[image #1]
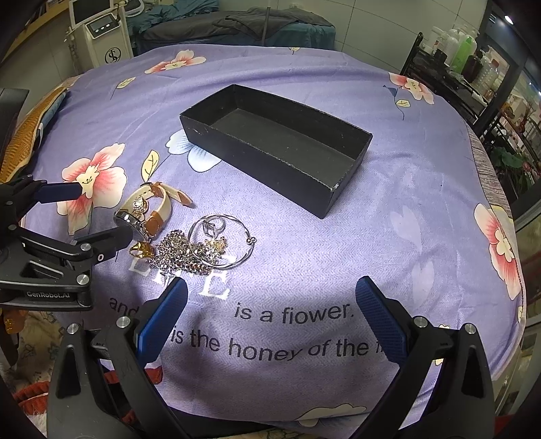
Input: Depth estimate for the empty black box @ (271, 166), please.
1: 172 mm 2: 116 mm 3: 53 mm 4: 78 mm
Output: 1
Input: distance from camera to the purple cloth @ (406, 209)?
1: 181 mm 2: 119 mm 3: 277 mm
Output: 1
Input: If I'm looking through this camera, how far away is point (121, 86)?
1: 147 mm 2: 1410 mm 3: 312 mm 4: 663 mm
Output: 3
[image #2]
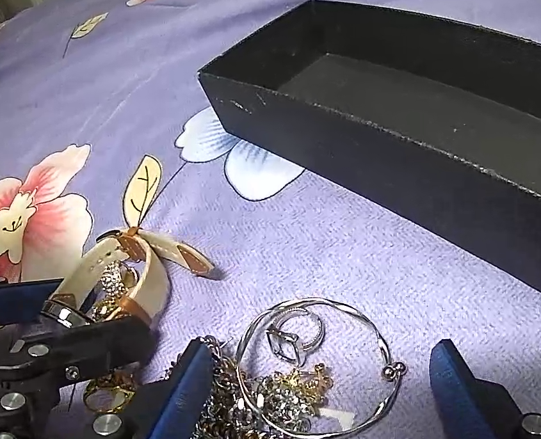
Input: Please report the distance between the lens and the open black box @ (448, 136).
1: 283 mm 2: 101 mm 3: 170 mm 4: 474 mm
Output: 3
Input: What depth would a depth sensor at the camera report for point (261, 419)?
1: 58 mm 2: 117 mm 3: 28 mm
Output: 2
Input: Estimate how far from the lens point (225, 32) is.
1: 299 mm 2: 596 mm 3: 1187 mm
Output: 1
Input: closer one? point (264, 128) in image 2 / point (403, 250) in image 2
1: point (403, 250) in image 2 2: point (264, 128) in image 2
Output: 1
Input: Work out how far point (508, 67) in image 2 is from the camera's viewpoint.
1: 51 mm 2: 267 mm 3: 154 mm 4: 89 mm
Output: 3
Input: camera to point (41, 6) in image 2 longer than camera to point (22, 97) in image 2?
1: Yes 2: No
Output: 1
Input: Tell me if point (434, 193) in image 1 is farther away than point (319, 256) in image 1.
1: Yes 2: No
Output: 1
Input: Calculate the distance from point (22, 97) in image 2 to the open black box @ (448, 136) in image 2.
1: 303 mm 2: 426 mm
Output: 2
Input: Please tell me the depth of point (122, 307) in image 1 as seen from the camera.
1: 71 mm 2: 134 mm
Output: 2
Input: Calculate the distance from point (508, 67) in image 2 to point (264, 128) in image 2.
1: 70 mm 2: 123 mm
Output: 2
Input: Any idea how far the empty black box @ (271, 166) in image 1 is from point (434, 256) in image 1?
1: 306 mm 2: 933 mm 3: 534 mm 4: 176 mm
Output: 4
